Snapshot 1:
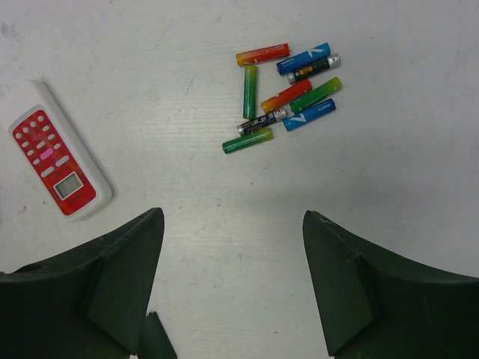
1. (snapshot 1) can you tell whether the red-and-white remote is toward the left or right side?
Left
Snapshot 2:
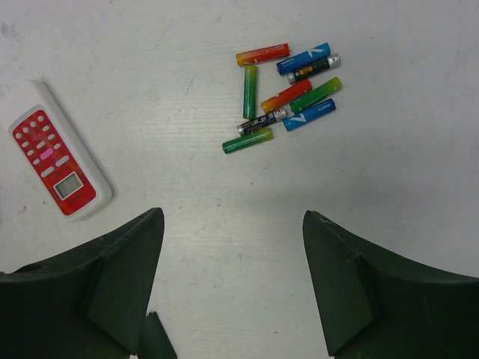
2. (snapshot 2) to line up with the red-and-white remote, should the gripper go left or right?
Left
